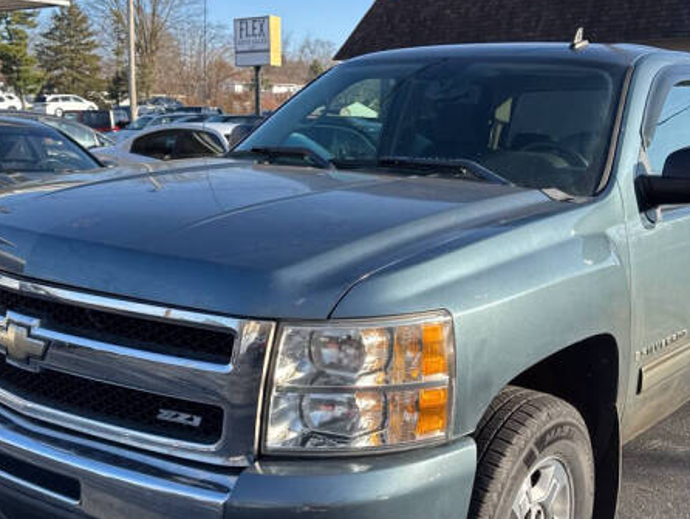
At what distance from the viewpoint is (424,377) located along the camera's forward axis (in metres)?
2.04

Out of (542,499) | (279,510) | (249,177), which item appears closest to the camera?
(279,510)

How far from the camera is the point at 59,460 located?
7.26 feet

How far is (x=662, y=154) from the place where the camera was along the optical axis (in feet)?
11.0

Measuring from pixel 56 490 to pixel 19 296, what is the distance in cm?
53

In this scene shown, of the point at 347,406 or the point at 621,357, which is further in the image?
the point at 621,357

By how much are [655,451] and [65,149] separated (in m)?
6.55

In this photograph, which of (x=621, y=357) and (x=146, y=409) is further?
(x=621, y=357)

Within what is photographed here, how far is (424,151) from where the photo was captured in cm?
343

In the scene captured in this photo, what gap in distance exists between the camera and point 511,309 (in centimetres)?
226

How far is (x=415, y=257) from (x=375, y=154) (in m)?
1.42

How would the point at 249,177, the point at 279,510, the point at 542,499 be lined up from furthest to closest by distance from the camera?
1. the point at 249,177
2. the point at 542,499
3. the point at 279,510

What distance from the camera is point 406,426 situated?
2.03 m

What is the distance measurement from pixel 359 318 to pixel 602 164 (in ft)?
4.68

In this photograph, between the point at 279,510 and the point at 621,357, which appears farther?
the point at 621,357

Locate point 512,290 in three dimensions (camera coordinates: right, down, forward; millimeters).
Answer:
(430, 80, 2281)

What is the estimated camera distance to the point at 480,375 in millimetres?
2154

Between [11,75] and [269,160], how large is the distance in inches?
2375

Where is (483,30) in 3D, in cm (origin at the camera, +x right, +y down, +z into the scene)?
(433, -713, 2820)

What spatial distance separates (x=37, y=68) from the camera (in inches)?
2436

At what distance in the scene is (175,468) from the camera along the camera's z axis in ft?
6.78

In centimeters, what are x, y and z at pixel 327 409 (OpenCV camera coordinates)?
(-4, 34, 199)

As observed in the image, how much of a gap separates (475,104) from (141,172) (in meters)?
1.28
